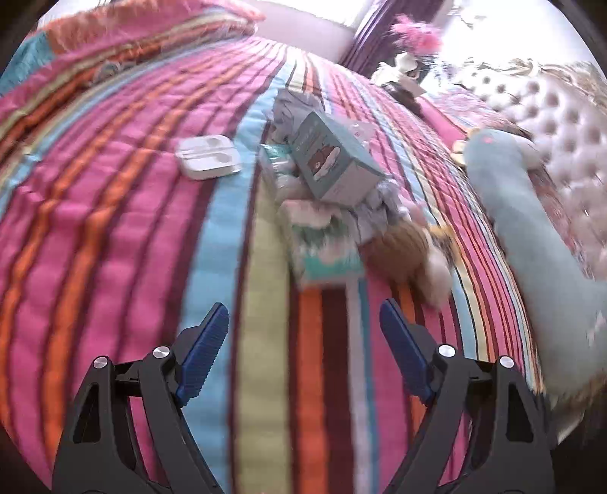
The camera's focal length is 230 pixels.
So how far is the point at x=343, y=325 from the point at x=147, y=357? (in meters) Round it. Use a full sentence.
The vector from the point at x=343, y=325 to the point at x=147, y=357 has a length of 0.13 meters.
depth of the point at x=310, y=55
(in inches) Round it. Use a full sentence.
The camera sees the point at x=310, y=55 at a depth of 34 inches.
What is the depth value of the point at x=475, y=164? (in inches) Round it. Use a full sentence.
The range from the camera to the point at x=475, y=164 is 24 inches.
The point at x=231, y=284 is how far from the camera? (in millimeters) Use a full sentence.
The point at x=231, y=284 appears at a camera distance of 147 millimeters.
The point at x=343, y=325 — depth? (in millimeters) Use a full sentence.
The point at x=343, y=325 lies at roughly 165 millimeters from the camera.
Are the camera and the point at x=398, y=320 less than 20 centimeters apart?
Yep
